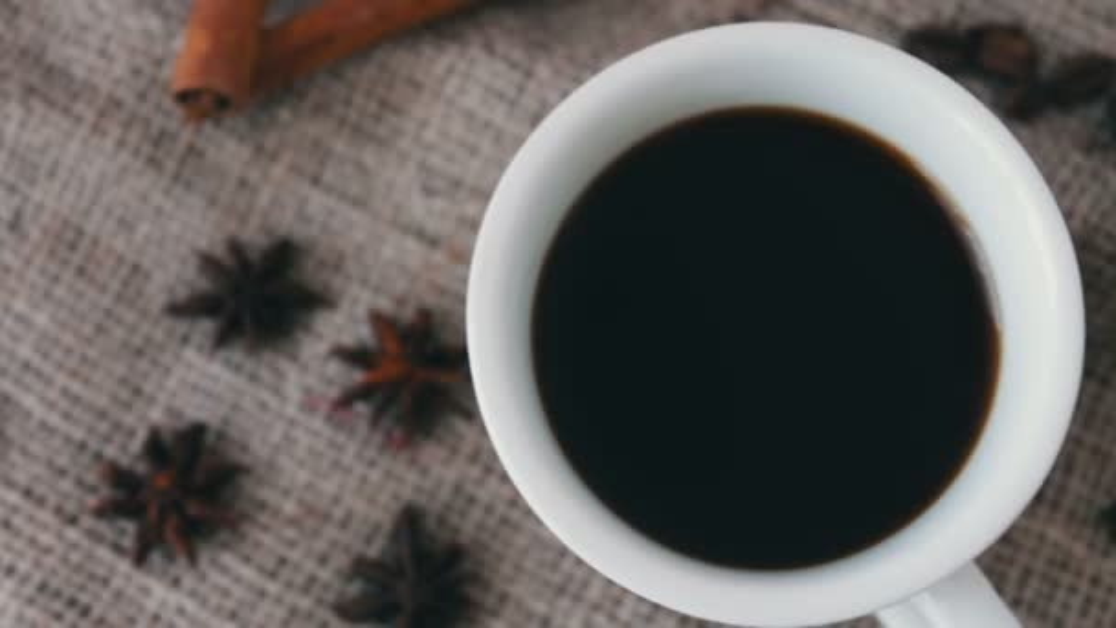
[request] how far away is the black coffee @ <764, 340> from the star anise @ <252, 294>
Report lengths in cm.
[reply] 9.1 centimetres
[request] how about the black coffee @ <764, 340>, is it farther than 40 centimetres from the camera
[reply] No
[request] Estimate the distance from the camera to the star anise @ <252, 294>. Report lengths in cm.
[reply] 34.6 centimetres
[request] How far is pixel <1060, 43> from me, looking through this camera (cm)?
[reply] 35.3 centimetres
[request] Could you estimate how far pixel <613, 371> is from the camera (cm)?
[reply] 30.2 centimetres
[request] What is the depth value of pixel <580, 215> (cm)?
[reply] 29.9 centimetres
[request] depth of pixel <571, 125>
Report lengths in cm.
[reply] 28.5 centimetres
